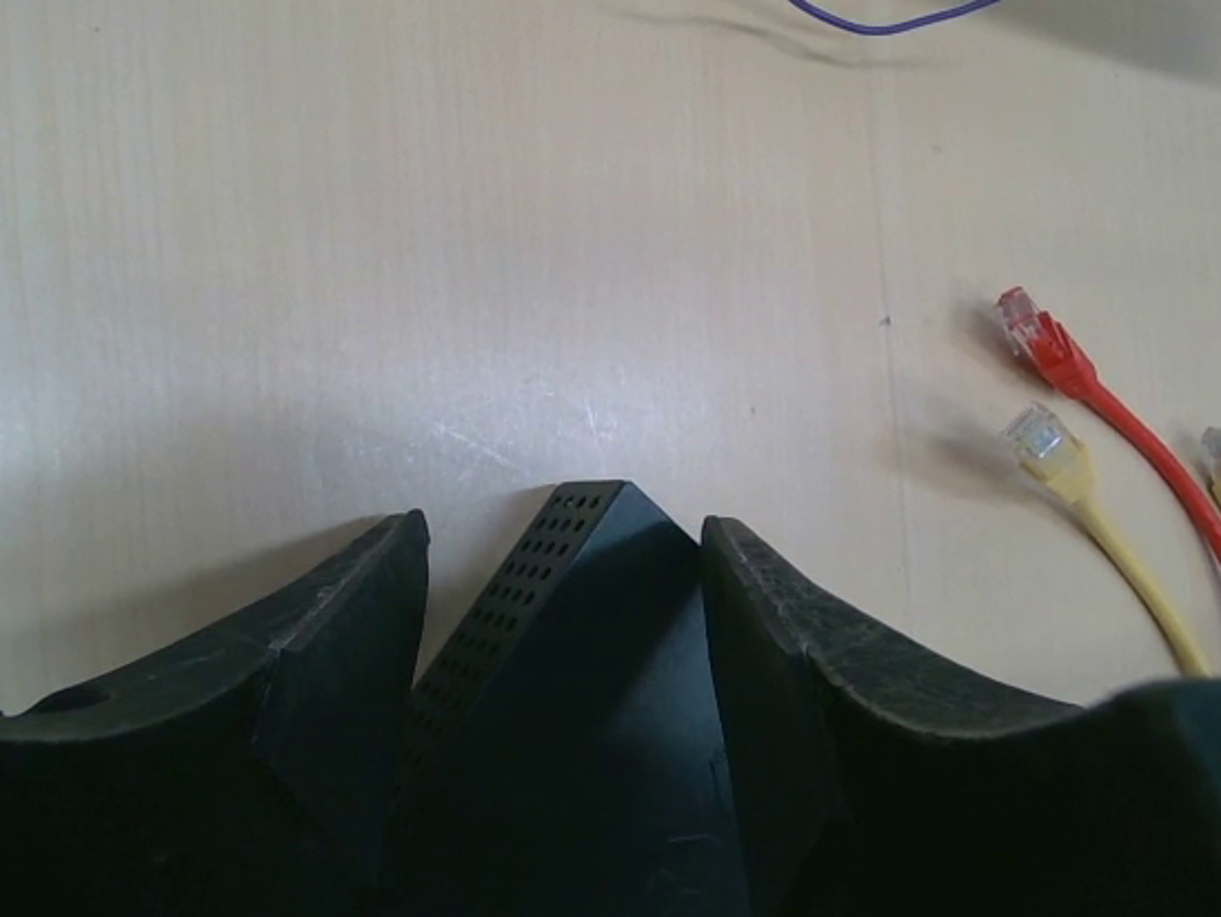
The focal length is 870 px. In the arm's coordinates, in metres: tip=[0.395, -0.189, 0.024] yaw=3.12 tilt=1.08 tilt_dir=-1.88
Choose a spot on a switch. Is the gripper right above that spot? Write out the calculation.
Switch: at (558, 673)
Where the gripper would land: (562, 533)
Gap right in the picture ~ -0.006 m
Gap up in the picture ~ -0.022 m
Picture right, in the arm's axes = (cos(yaw), sin(yaw)) = (cos(3.12), sin(3.12)) = (-1.000, 0.022)
Picture up, in the arm's axes = (-sin(yaw), cos(yaw)) = (-0.022, -1.000)
Move = gap right * picture right + gap up * picture up = -0.006 * (-1.000, 0.022) + (-0.022) * (-0.022, -1.000) = (0.006, 0.022) m
Goal = tip + move = (0.395, -0.189) + (0.006, 0.022) = (0.401, -0.167) m
Distance to move = sqrt(0.006**2 + 0.022**2) = 0.023 m
Lined up (within 0.02 m)? 0.023 >= 0.02, so no
